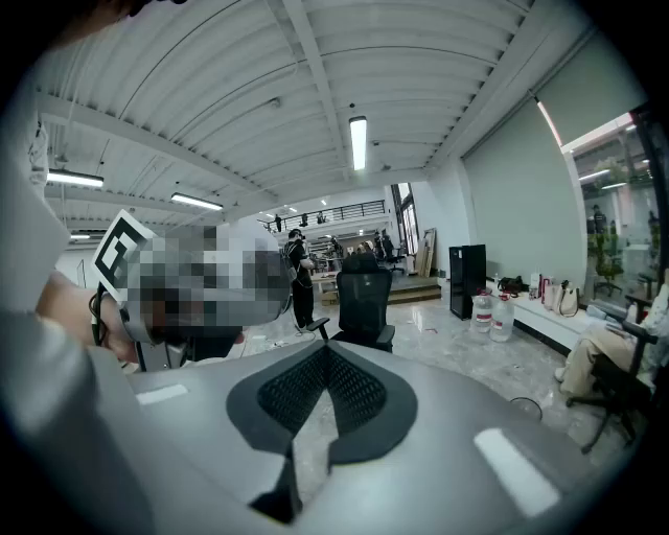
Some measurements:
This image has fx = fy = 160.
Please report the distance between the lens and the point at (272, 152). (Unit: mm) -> 2035 millimetres
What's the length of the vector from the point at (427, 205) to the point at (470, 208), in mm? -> 1554 millimetres
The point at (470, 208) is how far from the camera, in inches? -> 83.1 inches
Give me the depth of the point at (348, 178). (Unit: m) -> 3.187 metres
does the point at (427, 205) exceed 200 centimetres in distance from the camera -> yes
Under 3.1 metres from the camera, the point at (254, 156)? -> yes
